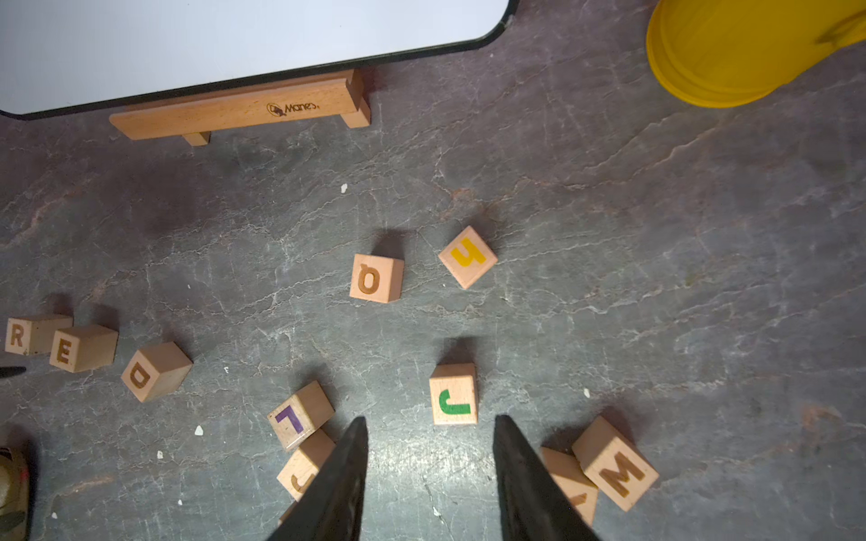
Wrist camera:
For alignment with the whiteboard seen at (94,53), how should the TCP move sideways and vertically in the tool frame? 22.6 cm to the left and 11.5 cm up
left or right for the light-wood letter block seen at (611,460) Right
the 3d offset from hand to the yellow pail in hand frame 16.0 cm to the right, 11.2 cm up and 13.4 cm forward
Give me the depth of the whiteboard. 20.3 cm
how far left or right do the fingers have to go to be in line with the wooden stand seen at (329,94) 6.5 cm to the left
